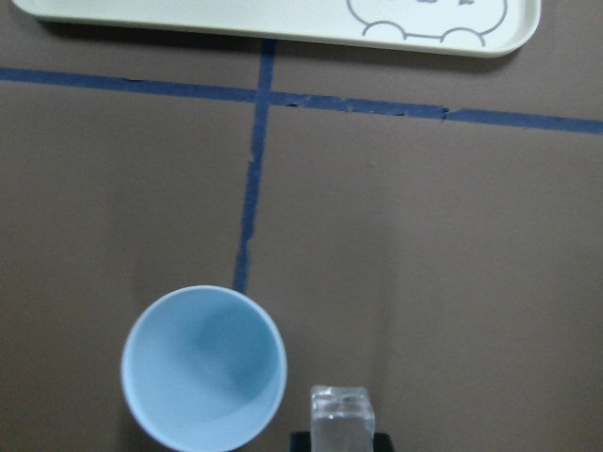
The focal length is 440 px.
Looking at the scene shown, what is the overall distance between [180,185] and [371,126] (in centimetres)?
13.8

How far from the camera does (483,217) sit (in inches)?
11.41

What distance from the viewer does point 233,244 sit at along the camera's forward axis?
0.294m

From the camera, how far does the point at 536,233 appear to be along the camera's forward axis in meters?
0.288

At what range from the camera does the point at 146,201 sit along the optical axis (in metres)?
0.300

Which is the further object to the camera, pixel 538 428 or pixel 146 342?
pixel 538 428

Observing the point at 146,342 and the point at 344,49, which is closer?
the point at 146,342

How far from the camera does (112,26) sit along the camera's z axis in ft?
1.042

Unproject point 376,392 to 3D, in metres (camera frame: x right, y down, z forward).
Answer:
(0.047, 0.107, 0.278)

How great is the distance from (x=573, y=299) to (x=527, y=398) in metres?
0.070

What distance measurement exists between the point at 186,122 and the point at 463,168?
7.62 inches

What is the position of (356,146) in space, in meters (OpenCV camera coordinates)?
(0.037, -0.054, 0.299)

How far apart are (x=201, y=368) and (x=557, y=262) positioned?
23.9cm

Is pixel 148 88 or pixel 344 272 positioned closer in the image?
pixel 344 272

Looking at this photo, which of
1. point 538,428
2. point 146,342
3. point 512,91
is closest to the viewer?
point 146,342

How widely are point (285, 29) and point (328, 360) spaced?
9.07 inches

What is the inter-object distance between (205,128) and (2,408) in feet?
0.755

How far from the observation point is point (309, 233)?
0.293 metres

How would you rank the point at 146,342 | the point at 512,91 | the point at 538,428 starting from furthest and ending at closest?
the point at 512,91
the point at 538,428
the point at 146,342

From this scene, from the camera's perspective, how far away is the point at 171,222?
11.71 inches

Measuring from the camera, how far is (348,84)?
1.001ft

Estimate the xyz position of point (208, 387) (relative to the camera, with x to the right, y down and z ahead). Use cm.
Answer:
(-5.7, 9.9, 26.4)

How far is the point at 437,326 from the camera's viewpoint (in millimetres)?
282
